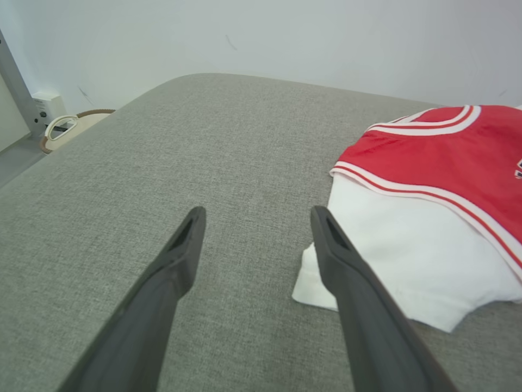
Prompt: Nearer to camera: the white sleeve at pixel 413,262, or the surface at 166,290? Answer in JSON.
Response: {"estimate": "surface at 166,290"}

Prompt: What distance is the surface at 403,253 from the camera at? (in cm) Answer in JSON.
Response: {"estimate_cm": 14.9}

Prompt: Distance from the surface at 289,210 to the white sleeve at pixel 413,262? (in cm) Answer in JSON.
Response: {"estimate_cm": 8.3}

